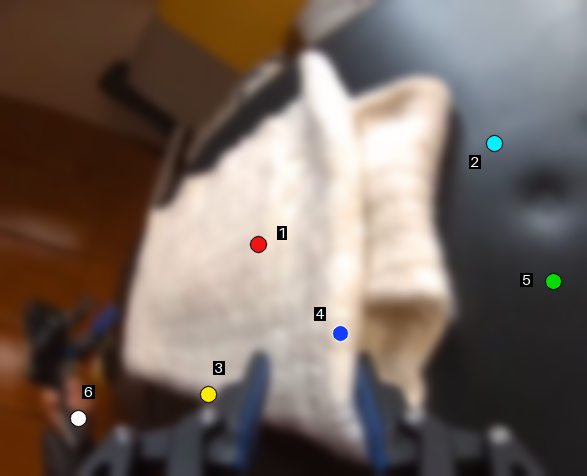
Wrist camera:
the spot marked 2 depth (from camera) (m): 0.129
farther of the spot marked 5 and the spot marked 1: spot marked 1
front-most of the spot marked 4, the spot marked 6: spot marked 4
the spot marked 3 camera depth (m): 0.172
